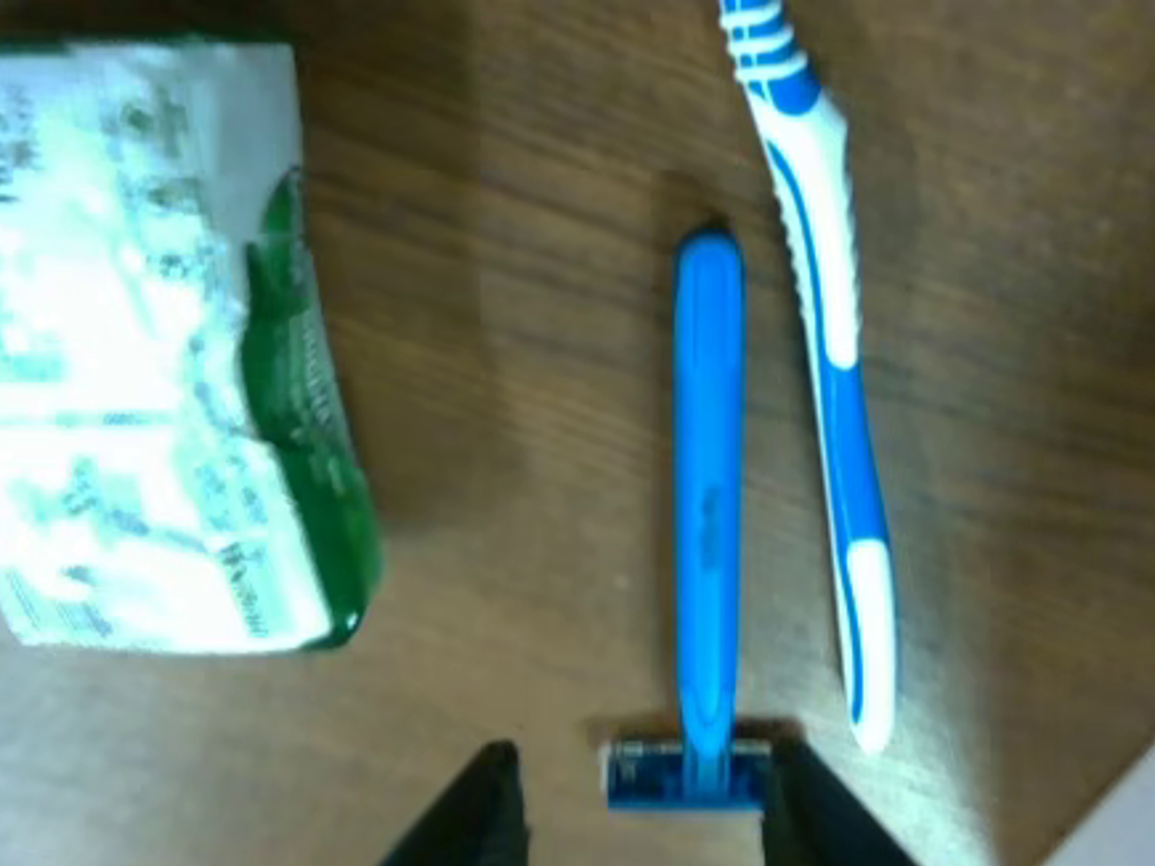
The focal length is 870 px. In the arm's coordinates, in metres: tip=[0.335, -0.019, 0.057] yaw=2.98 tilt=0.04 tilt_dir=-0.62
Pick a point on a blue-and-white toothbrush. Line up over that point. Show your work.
Blue-and-white toothbrush: at (800, 123)
Going straight down, the gripper lands at: (663, 514)
Gap right in the picture ≈ 0.017 m
Gap up in the picture ≈ 0.067 m
Picture right, in the arm's axes = (cos(yaw), sin(yaw)) = (cos(2.98), sin(2.98)) = (-0.987, 0.161)
Picture up, in the arm's axes = (-sin(yaw), cos(yaw)) = (-0.161, -0.987)
Move = gap right × picture right + gap up × picture up = 0.017 × (-0.987, 0.161) + 0.067 × (-0.161, -0.987) = (-0.028, -0.063) m
Target = tip + move = (0.335, -0.019) + (-0.028, -0.063) = (0.307, -0.082) m
Length of the move = √((-0.028)² + (-0.063)²) = 0.069 m
Already lined up (within 0.02 m)? 0.069 ≥ 0.02, so no
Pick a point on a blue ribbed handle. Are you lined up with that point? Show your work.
Blue ribbed handle: at (707, 261)
Going straight down, the gripper lands at: (663, 514)
Gap right in the picture ≈ 0.006 m
Gap up in the picture ≈ 0.048 m
Picture right, in the arm's axes = (cos(yaw), sin(yaw)) = (cos(2.98), sin(2.98)) = (-0.987, 0.161)
Picture up, in the arm's axes = (-sin(yaw), cos(yaw)) = (-0.161, -0.987)
Move = gap right × picture right + gap up × picture up = 0.006 × (-0.987, 0.161) + 0.048 × (-0.161, -0.987) = (-0.014, -0.046) m
Target = tip + move = (0.335, -0.019) + (-0.014, -0.046) = (0.321, -0.065) m
Length of the move = √((-0.014)² + (-0.046)²) = 0.048 m
Lined up (within 0.02 m)? 0.048 ≥ 0.02, so no
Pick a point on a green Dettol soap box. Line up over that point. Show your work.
Green Dettol soap box: at (62, 176)
Going straight down, the gripper lands at: (663, 514)
Gap right in the picture ≈ -0.071 m
Gap up in the picture ≈ 0.060 m
Picture right, in the arm's axes = (cos(yaw), sin(yaw)) = (cos(2.98), sin(2.98)) = (-0.987, 0.161)
Picture up, in the arm's axes = (-sin(yaw), cos(yaw)) = (-0.161, -0.987)
Move = gap right × picture right + gap up × picture up = -0.071 × (-0.987, 0.161) + 0.060 × (-0.161, -0.987) = (0.060, -0.071) m
Target = tip + move = (0.335, -0.019) + (0.060, -0.071) = (0.395, -0.090) m
Length of the move = √(0.060² + (-0.071)²) = 0.093 m
Already lined up (within 0.02 m)? 0.093 ≥ 0.02, so no
